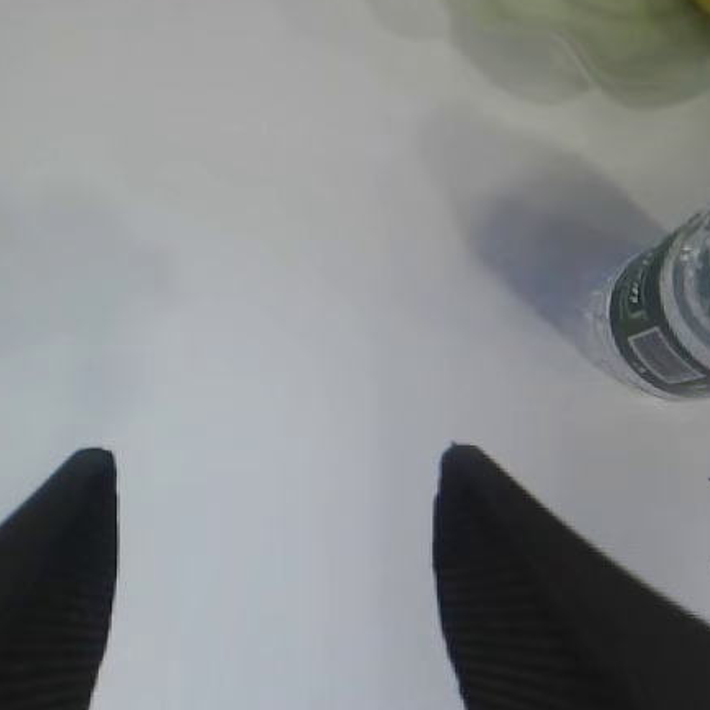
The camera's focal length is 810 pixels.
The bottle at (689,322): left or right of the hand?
right
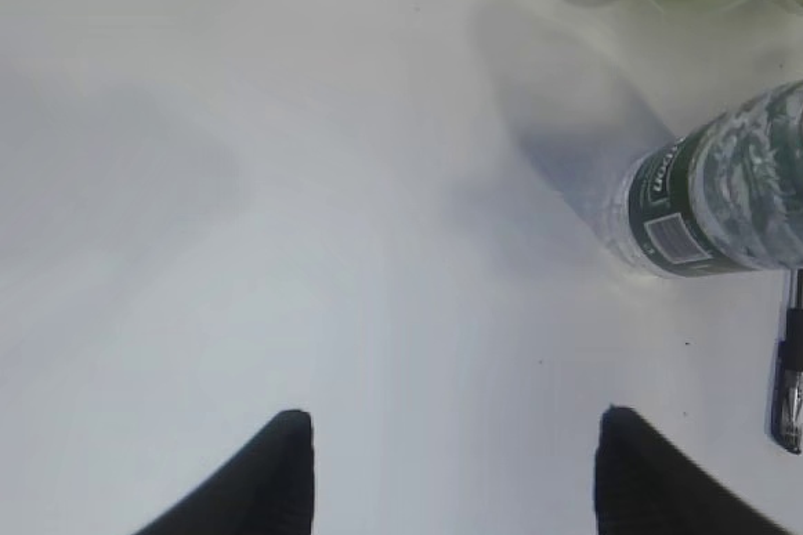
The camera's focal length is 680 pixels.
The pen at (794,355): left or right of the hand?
right
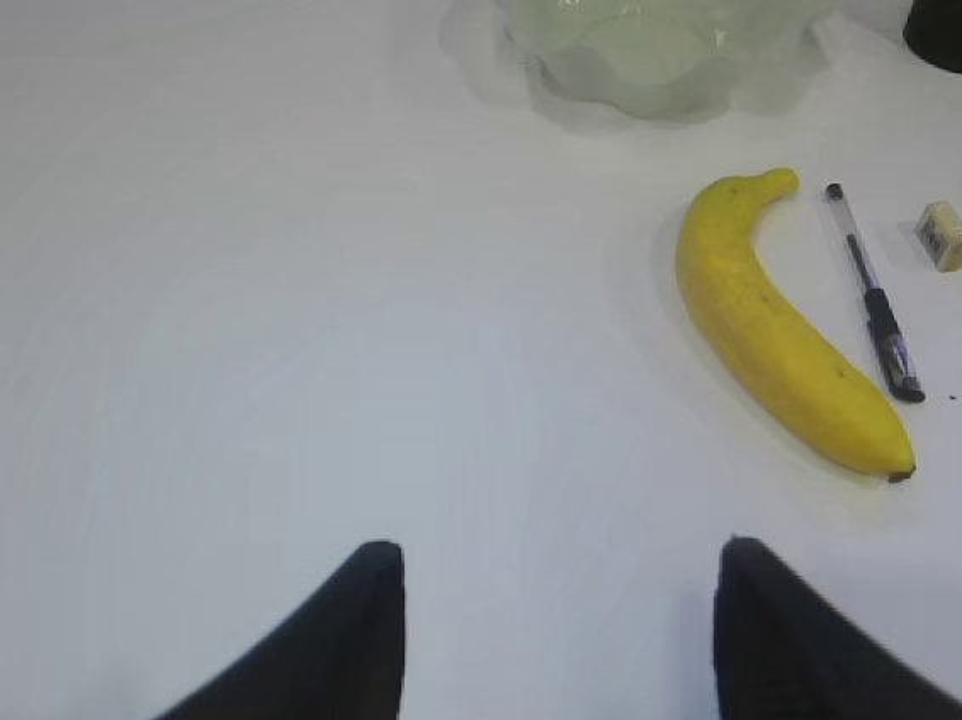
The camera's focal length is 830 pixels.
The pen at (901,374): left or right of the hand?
right
